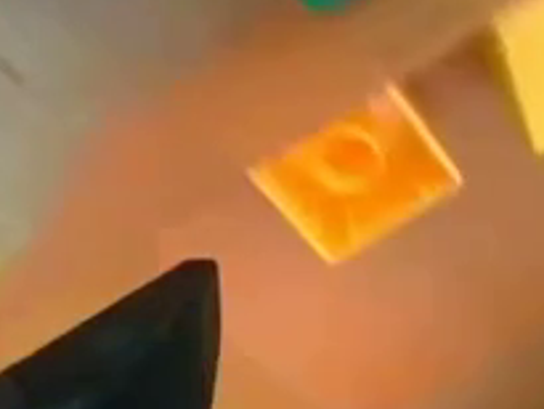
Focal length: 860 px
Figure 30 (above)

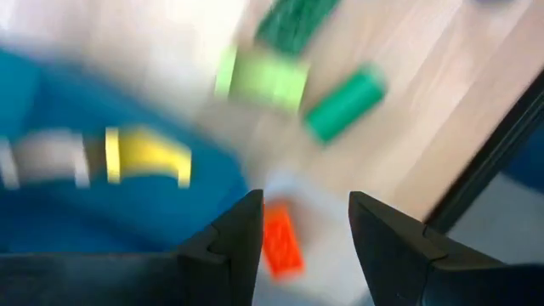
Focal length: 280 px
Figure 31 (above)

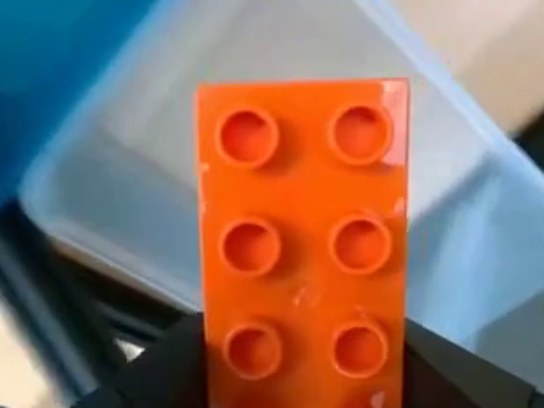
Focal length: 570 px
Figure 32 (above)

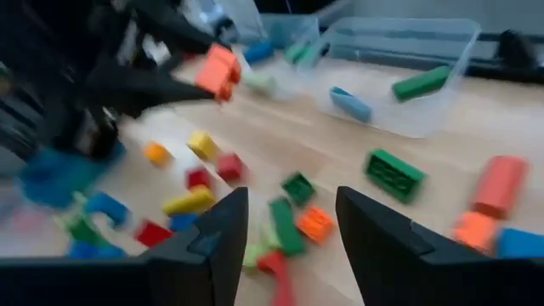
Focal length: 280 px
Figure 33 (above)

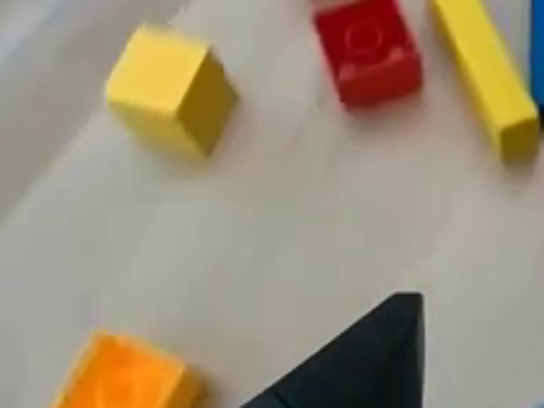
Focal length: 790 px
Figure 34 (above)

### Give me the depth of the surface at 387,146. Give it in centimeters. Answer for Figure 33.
It's about 36.9 cm away.

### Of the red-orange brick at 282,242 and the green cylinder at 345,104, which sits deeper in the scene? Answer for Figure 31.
The red-orange brick is further.

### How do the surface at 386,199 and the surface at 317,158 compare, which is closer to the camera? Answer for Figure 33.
That's the surface at 386,199.

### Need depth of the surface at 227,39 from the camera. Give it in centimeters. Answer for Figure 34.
I'd estimate 32.2 cm.

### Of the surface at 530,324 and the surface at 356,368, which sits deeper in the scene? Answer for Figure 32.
It would be the surface at 530,324.

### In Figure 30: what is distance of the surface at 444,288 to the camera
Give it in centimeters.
Depth: 21.2 cm.

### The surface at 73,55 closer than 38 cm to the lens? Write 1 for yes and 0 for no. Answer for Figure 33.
1

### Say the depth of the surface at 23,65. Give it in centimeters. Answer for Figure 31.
I'd say 20.2 cm.

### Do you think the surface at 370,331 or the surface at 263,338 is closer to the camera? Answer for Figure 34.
The surface at 370,331, by the look of it.

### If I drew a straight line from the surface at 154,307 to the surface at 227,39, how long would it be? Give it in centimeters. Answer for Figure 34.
My estimate is 10.9 cm.

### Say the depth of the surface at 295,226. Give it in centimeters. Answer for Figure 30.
Its depth is about 19.2 cm.

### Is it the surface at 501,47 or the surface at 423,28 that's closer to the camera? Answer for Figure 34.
Going with the surface at 501,47.

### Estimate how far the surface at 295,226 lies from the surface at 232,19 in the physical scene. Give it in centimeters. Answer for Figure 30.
I'd say 4.8 cm.

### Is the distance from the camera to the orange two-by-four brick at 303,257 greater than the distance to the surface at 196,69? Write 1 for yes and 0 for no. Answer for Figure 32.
0

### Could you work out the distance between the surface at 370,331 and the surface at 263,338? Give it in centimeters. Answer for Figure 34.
My estimate is 17.9 cm.

